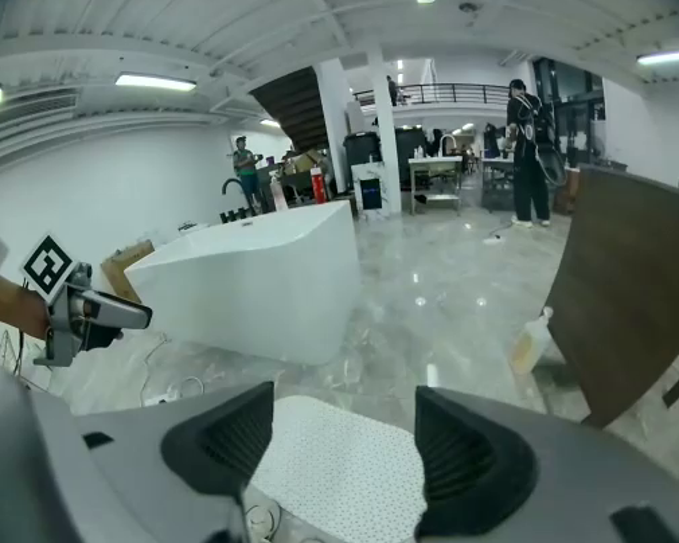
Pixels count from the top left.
> The spot at <327, 389> or the bath mat at <343, 469>: which one is farther away from the camera?
Between the spot at <327, 389> and the bath mat at <343, 469>, the more distant from the lens is the spot at <327, 389>.
> The spot at <429, 272> or the spot at <447, 140>: which one is farther away from the camera?
Between the spot at <429, 272> and the spot at <447, 140>, the more distant from the lens is the spot at <447, 140>.
> The spot at <356, 290> or the spot at <398, 136>: which one is farther away from the camera?
Between the spot at <356, 290> and the spot at <398, 136>, the more distant from the lens is the spot at <398, 136>.
> distance camera the spot at <202, 139>
Seen from the camera, the spot at <202, 139> lies at a depth of 11 ft.
> What distance is there between the spot at <184, 191> and the bath mat at <343, 469>?
The segment joining the spot at <184, 191> and the bath mat at <343, 469> has a length of 15 ft.
